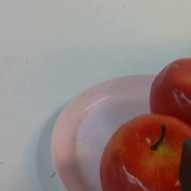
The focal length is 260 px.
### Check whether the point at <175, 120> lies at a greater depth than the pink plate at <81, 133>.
No.

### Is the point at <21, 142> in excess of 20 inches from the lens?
No.

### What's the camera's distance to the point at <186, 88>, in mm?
217

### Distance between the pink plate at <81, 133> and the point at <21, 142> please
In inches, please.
3

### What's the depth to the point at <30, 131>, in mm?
304

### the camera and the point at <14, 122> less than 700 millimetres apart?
Yes.

